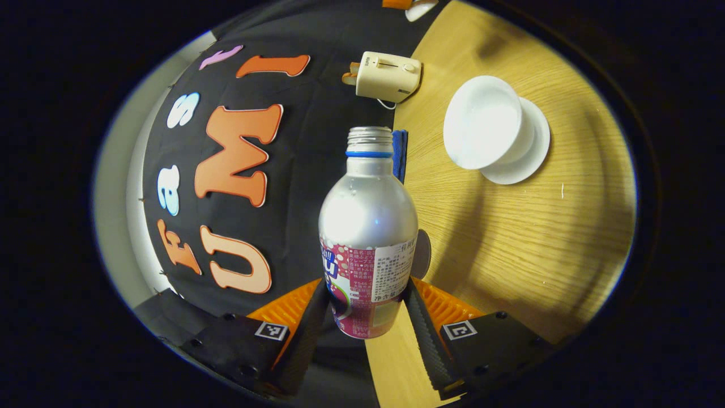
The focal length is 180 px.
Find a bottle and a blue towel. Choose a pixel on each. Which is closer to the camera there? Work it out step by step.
Bottle: pixel (369, 217), depth: about 8.8 cm
Blue towel: pixel (399, 134), depth: about 40.9 cm
Comparison: 8.8 < 40.9
Closer: bottle
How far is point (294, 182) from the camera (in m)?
0.522
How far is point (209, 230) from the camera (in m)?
0.494
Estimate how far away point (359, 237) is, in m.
0.088
